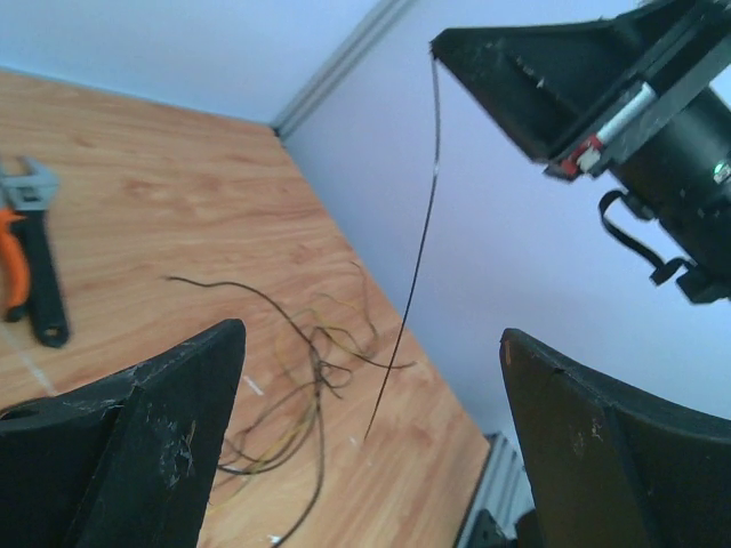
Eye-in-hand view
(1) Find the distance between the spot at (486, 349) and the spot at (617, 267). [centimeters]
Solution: around 25.9 cm
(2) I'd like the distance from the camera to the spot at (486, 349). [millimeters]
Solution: around 814 mm
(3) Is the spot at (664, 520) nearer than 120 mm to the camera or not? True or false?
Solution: true
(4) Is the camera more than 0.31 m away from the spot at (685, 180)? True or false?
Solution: false
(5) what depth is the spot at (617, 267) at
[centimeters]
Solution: around 70.3 cm
